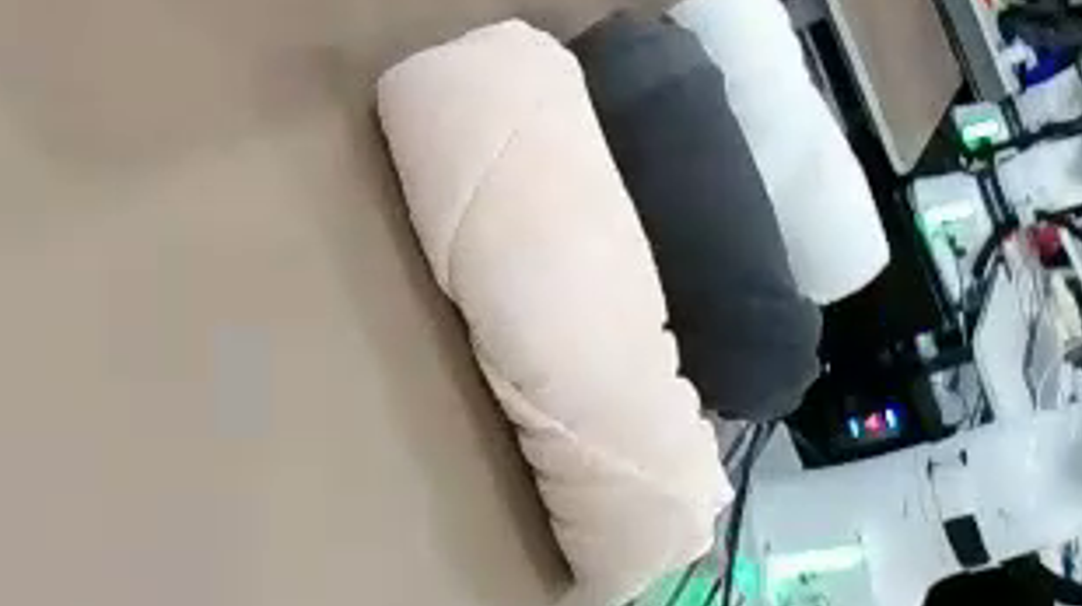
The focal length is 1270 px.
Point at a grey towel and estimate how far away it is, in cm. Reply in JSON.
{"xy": [740, 324], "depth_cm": 60.7}
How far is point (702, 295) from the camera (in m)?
0.60
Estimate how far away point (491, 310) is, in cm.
45.4
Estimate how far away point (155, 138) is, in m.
0.36
